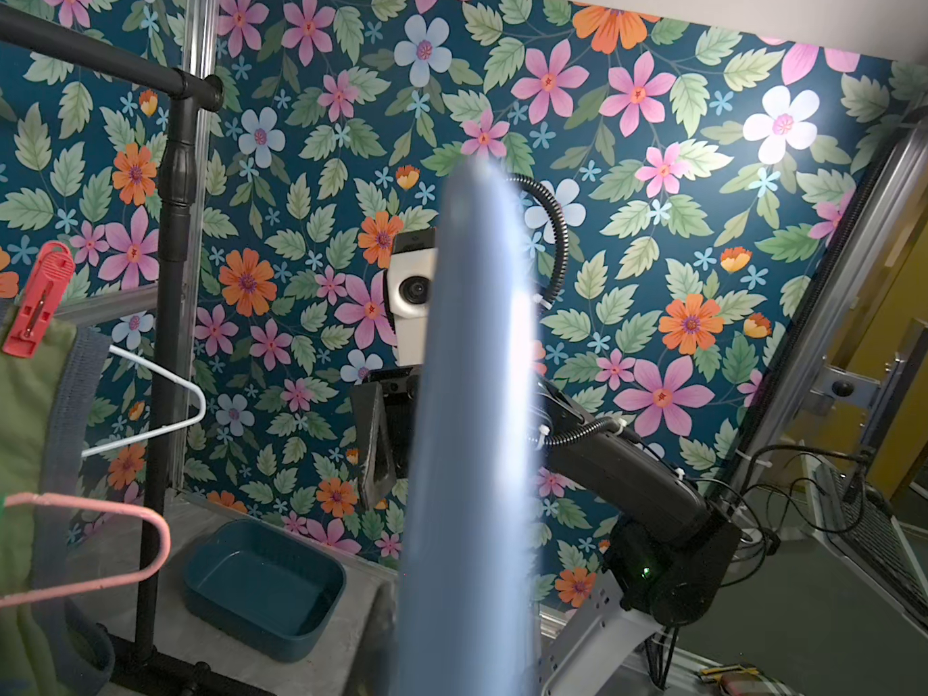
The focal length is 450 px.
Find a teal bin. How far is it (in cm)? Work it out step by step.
Location: (262, 582)
Opposite edges: (195, 551), (327, 620)
Span in the image = √((327 − 195)² + (620 − 551)²) = 149 px
True span ≈ 25.1 cm
Distance from the camera = focal length × true span / span in the image = 450 × 25.1 / 149 = 75.8 cm
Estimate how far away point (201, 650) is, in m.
0.08
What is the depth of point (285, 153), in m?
0.78
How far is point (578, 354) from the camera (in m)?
0.76
